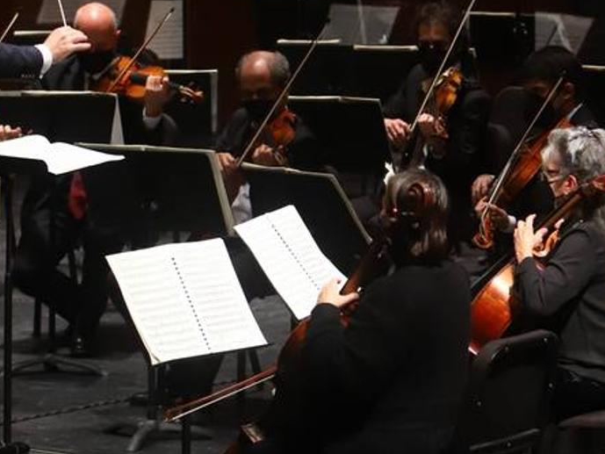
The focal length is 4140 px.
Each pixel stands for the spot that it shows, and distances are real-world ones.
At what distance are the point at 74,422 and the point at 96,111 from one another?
1229mm

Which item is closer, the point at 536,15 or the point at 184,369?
the point at 184,369

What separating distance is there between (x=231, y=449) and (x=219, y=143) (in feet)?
17.9

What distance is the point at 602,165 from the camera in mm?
10157

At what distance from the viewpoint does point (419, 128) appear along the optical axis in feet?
50.1

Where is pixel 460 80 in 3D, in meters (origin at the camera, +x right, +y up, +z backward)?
(0.59, 0.55, -15.43)

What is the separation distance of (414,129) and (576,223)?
5.11 meters

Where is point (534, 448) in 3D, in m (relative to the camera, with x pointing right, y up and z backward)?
(0.51, -0.49, -9.11)

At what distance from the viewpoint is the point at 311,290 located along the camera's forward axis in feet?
32.1

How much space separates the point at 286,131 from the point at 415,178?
18.3 ft

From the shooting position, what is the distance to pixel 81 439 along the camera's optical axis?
41.1 feet

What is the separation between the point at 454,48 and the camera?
15886 millimetres

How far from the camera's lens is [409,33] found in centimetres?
2195

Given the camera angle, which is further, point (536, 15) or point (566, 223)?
point (536, 15)

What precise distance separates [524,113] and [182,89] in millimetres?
1492

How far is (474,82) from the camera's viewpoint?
15731mm

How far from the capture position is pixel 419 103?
15795 millimetres

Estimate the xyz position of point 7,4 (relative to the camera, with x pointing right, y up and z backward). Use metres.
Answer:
(-1.75, 1.32, -24.63)

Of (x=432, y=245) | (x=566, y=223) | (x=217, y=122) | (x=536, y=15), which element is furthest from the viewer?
(x=217, y=122)

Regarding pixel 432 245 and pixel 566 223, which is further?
pixel 566 223

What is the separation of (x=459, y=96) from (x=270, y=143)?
1.52 meters

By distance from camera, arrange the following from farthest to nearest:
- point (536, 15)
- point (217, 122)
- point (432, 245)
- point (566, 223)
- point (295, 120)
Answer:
point (217, 122) → point (536, 15) → point (295, 120) → point (566, 223) → point (432, 245)

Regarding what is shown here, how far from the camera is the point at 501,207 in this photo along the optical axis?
13.1 metres
